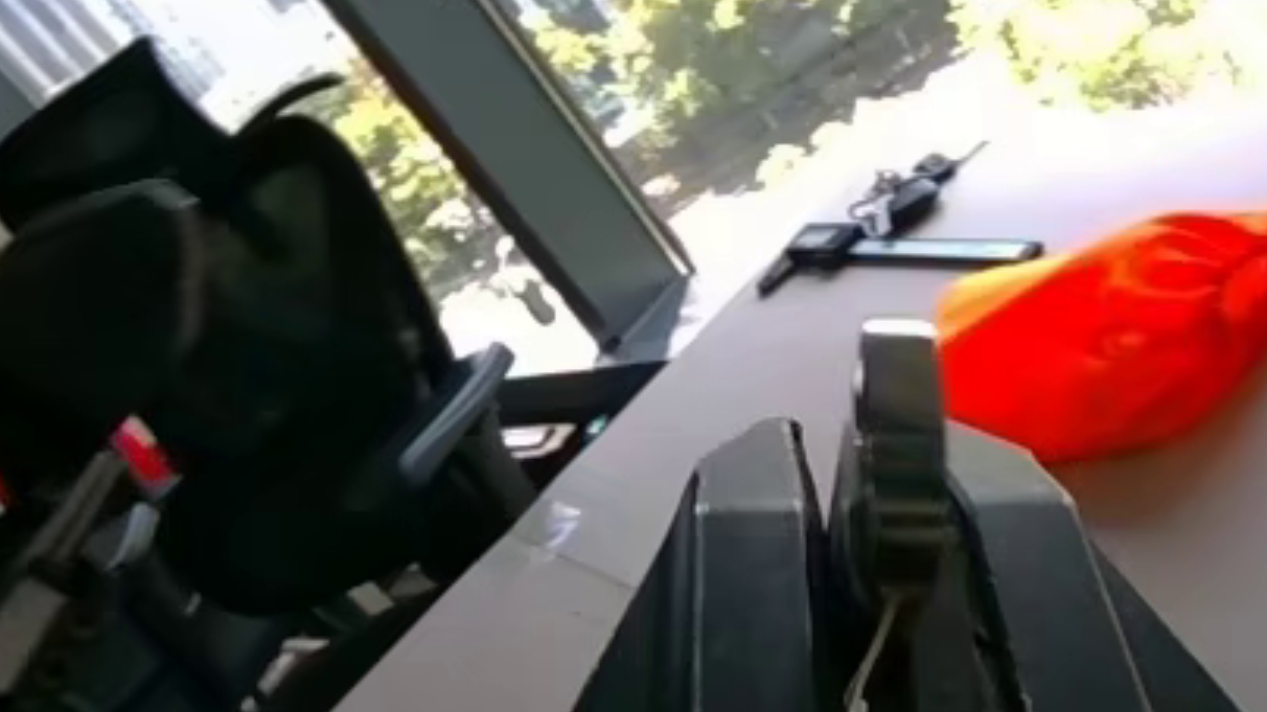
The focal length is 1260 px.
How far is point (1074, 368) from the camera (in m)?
0.49
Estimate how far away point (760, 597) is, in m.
0.07
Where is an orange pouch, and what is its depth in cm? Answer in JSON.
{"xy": [1127, 327], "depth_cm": 47.5}
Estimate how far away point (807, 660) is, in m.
0.07
